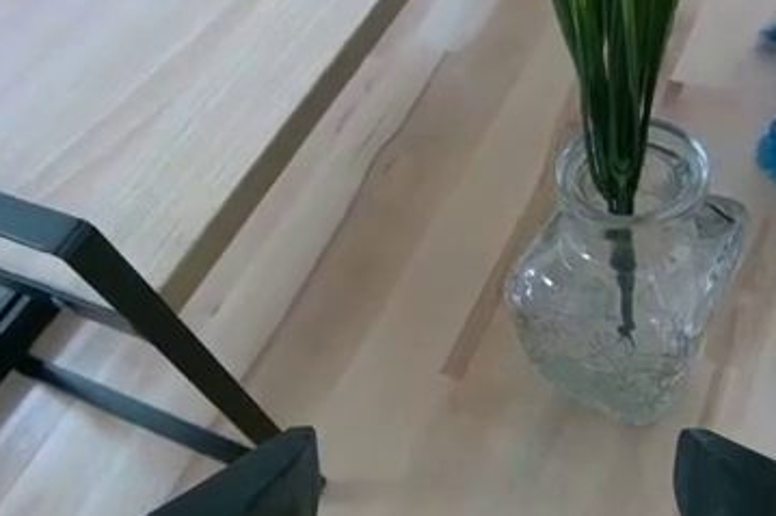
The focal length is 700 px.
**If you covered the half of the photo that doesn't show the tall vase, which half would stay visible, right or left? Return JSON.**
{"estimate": "right"}

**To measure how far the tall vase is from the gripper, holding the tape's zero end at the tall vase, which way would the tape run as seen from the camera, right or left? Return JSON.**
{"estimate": "left"}

